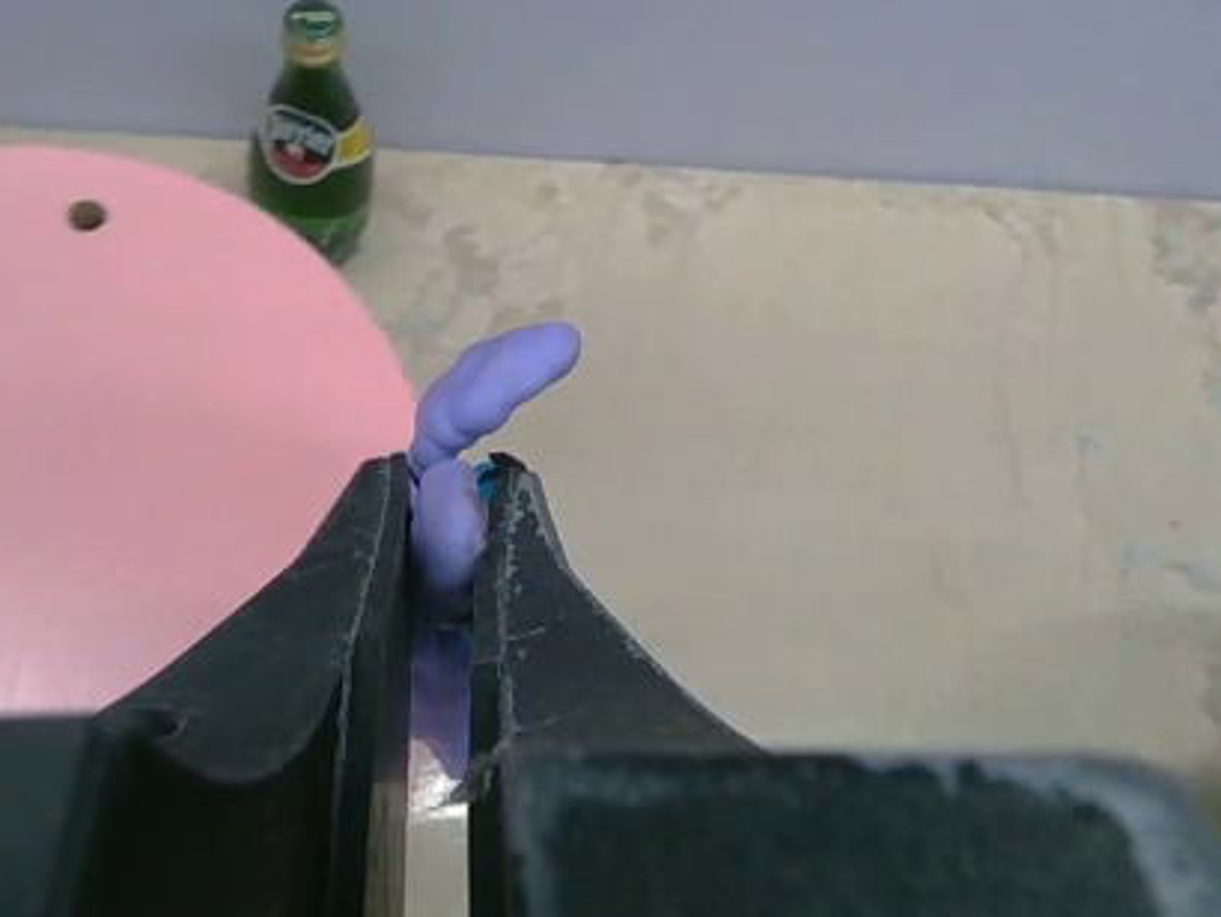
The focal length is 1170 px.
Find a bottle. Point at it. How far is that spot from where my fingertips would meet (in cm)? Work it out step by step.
Where the fingertips would meet: at (452, 484), depth: about 14.8 cm
Bottle: at (308, 162), depth: about 56.4 cm
Ahead = object depth - fingertip depth = 56.4 - 14.8 = 41.6 cm
Right of the fingertips: about -9.3 cm
Down from the fingertips: about -8.8 cm
Distance = sqrt(ahead^2 + right^2 + down^2) = sqrt(41.6^2 + (-9.3)^2 + (-8.8)^2) = 43.5 cm
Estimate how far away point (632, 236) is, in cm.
70.6
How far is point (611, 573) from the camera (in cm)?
60.9
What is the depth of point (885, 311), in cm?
70.9
